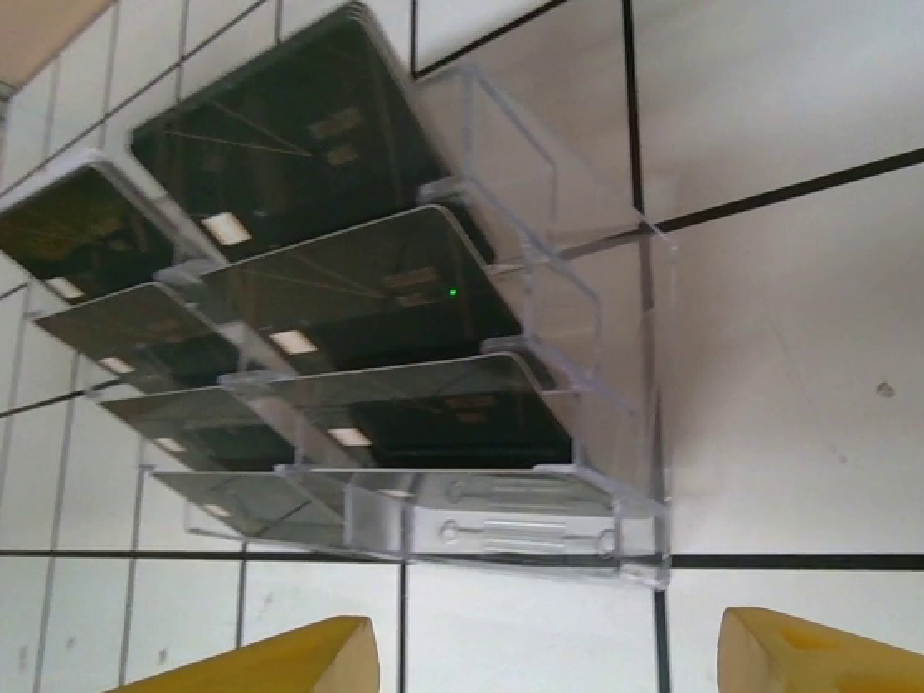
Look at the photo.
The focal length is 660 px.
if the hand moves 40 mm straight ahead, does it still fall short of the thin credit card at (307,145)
Yes
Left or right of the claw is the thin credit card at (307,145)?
Left
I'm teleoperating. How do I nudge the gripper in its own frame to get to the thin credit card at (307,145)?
49 mm to the left, 60 mm up, 79 mm forward
